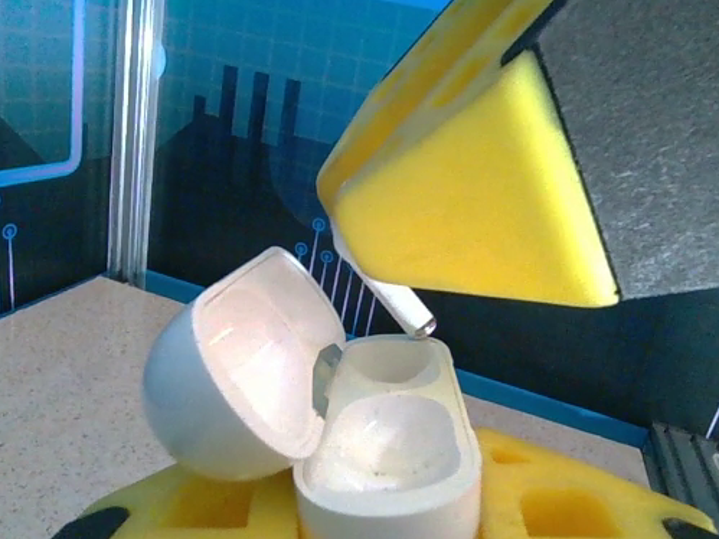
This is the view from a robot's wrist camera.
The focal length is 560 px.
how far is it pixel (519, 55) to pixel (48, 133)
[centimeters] About 70.5 cm
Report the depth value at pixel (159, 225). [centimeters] About 80.1 cm
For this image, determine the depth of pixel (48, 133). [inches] About 25.4 in
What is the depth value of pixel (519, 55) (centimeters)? About 6.1 cm
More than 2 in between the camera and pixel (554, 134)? Yep
